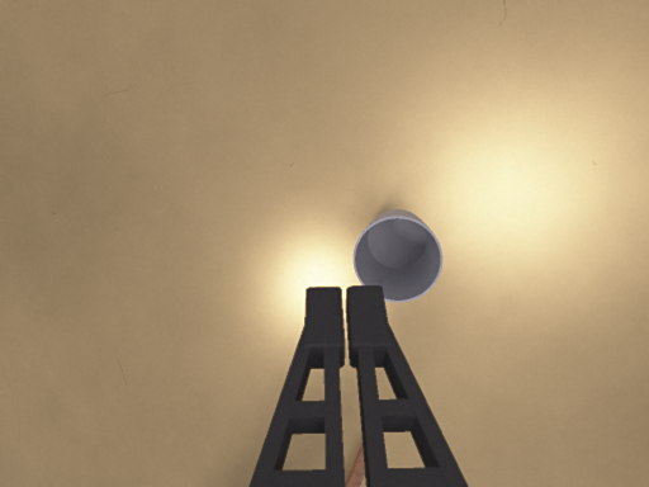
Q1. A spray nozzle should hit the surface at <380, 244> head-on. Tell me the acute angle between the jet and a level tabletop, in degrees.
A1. 90

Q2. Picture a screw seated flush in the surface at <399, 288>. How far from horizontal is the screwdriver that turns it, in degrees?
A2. 1

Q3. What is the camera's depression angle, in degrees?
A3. 75

